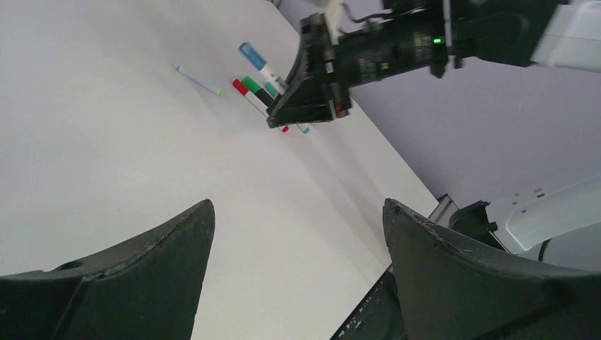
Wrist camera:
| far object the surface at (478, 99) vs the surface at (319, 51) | The surface at (478, 99). |
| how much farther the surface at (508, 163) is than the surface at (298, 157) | 6 inches. |
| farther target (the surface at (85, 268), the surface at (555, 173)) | The surface at (555, 173). |
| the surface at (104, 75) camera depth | 15 inches. |
